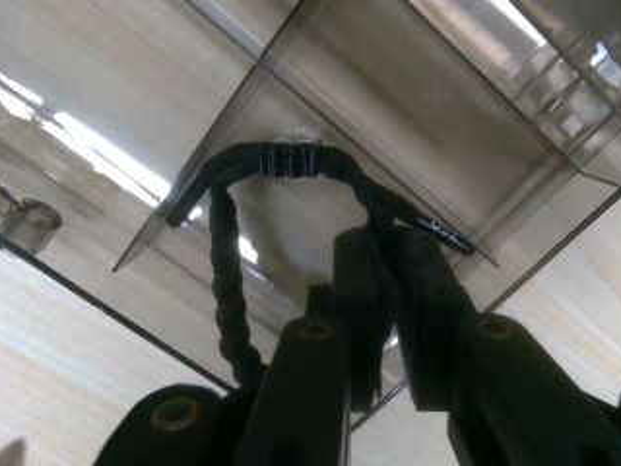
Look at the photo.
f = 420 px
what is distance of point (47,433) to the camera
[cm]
15.5 centimeters

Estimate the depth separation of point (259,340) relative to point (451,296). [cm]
6.1 centimeters

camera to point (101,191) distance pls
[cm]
12.2 centimeters

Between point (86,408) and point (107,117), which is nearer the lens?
Point (107,117)

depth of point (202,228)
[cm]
12.4 centimeters

